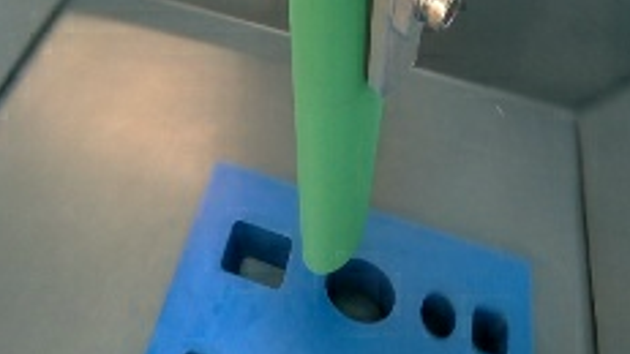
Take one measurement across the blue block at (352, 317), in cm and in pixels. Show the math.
Physical span ≈ 23.7 cm
Edge pixels: (159, 317), (530, 317)
Apparent span = 530 − 159 = 371 px
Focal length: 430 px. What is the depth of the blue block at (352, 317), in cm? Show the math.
Distance = focal length × physical span ÷ apparent span = 430 × 23.7 ÷ 371 = 27.5 cm
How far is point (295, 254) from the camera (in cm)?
28.7
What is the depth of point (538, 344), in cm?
31.4
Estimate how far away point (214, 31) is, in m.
0.447
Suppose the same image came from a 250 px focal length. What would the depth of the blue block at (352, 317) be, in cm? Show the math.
Distance = focal length × physical span ÷ apparent span = 250 × 23.7 ÷ 371 = 16.0 cm
